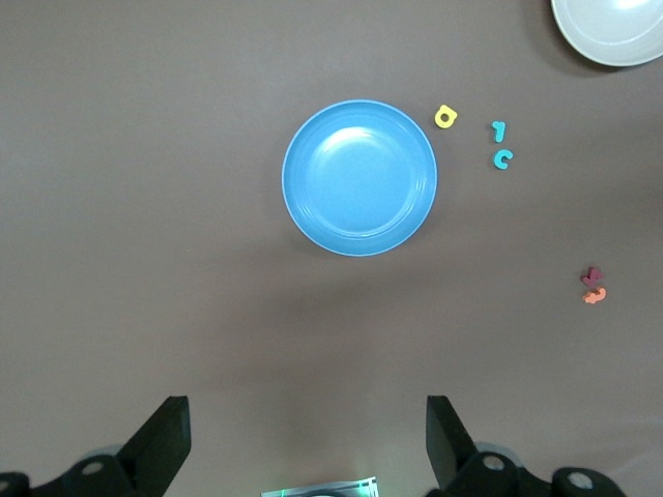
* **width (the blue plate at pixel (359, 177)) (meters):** 0.20
